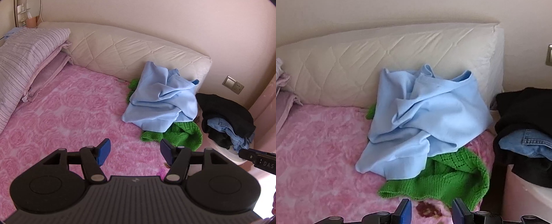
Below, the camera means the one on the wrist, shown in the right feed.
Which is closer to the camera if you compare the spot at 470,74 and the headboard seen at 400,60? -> The spot at 470,74
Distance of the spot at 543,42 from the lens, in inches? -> 26.0 inches
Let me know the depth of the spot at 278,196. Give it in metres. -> 0.616 metres
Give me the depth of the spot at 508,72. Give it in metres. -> 0.787 metres
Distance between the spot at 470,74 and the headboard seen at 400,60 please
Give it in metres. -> 0.236 metres
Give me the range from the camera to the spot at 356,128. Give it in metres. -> 0.778 metres
